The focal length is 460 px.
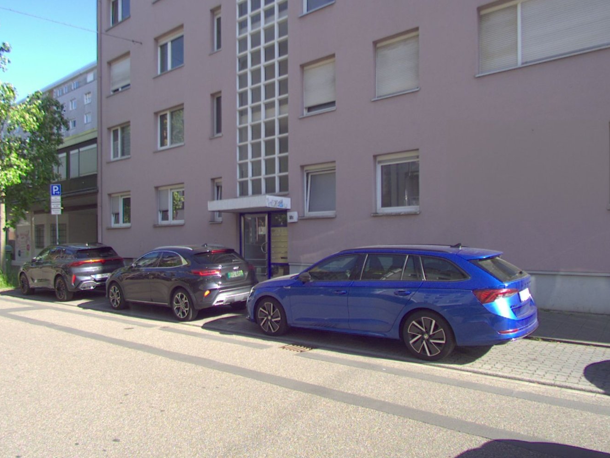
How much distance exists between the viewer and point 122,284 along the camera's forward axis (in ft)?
34.3

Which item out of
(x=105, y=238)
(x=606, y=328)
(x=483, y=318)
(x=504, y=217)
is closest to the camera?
(x=483, y=318)

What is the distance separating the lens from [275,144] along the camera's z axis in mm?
16131

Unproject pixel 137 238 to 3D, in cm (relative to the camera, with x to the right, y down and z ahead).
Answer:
(-654, 33, 1743)

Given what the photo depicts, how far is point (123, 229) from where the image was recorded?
18.2 m

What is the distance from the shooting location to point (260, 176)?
50.0ft

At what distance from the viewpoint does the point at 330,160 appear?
1228cm

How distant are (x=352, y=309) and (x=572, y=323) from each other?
13.0ft

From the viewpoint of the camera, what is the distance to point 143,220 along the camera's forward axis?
17.3 m

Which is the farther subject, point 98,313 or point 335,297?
point 98,313

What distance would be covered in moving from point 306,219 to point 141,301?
16.1 ft

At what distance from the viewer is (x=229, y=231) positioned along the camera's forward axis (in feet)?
47.5

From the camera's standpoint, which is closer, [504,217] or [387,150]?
[504,217]

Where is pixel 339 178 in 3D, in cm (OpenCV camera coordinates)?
(87, -127, 1214)

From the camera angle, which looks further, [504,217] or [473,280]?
[504,217]

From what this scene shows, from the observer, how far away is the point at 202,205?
15.3 metres

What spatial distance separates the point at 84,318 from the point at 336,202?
6.69m

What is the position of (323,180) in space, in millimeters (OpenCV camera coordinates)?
(498, -1325, 12926)

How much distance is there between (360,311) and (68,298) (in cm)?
942

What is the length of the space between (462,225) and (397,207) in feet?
5.51

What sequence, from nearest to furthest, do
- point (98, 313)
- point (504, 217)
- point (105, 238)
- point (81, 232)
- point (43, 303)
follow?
point (504, 217)
point (98, 313)
point (43, 303)
point (105, 238)
point (81, 232)

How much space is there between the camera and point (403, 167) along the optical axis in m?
14.1

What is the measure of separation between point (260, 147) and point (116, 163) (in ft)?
22.6
